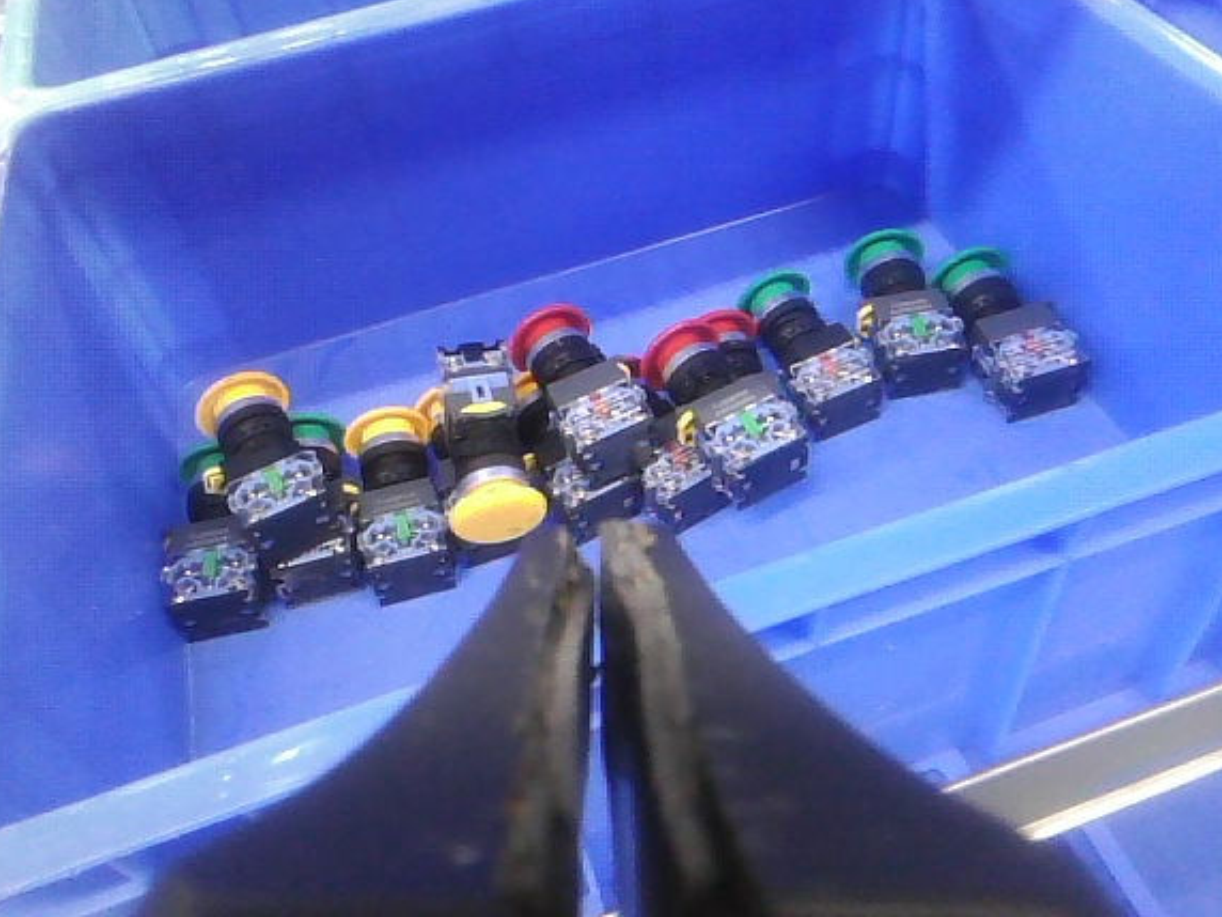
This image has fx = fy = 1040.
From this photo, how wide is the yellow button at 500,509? roughly 38 mm
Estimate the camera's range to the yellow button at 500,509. It's roughly 401 mm from the lens.
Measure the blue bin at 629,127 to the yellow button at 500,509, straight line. Close to 207 mm.
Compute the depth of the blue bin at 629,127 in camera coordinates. Roughly 508 mm from the viewpoint.
